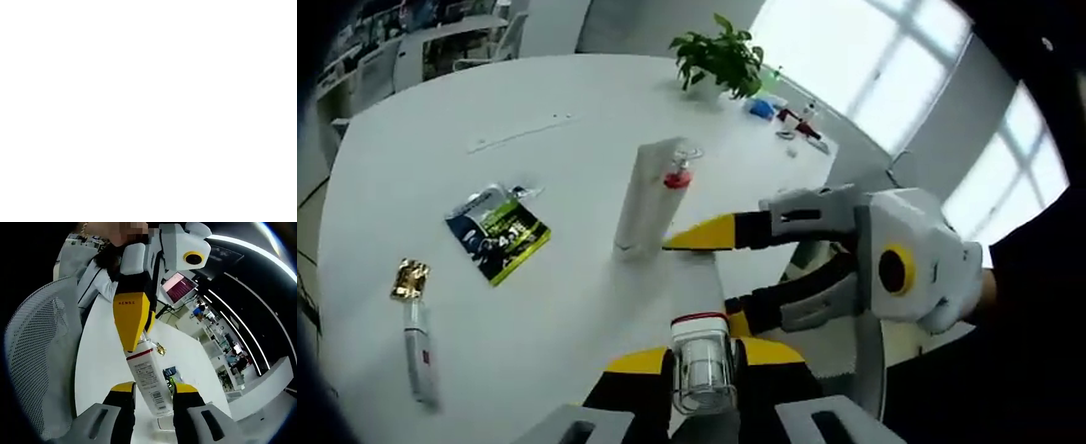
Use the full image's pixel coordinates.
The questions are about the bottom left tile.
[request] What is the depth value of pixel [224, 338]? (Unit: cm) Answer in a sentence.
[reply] It's roughly 485.4 centimeters from the lens.
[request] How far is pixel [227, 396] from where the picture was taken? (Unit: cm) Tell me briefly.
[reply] Looks like 122.7 centimeters.
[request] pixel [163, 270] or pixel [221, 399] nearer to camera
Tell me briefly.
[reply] pixel [163, 270]
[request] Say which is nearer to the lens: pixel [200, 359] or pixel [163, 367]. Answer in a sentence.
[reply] Pixel [163, 367] is closest.
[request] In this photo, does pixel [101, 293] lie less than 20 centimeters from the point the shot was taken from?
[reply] No
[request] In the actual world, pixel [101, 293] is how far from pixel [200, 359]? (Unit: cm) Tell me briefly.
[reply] Somewhere around 87.4 centimeters.
